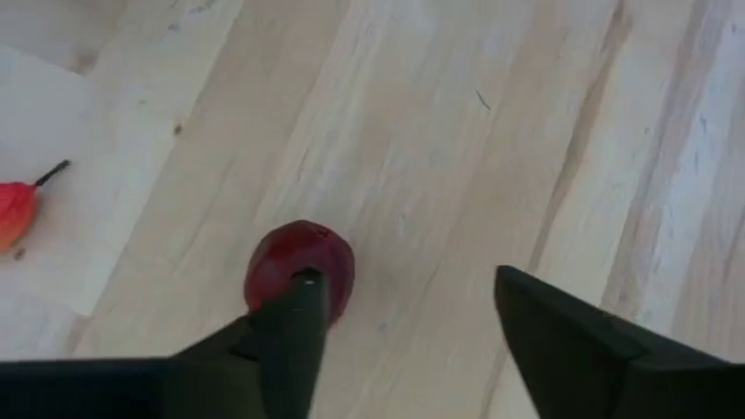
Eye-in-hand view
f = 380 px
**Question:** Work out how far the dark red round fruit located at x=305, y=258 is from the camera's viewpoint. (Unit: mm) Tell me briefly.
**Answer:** Close to 144 mm.

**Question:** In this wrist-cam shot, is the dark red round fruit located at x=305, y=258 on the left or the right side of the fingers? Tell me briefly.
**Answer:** Left, that's it.

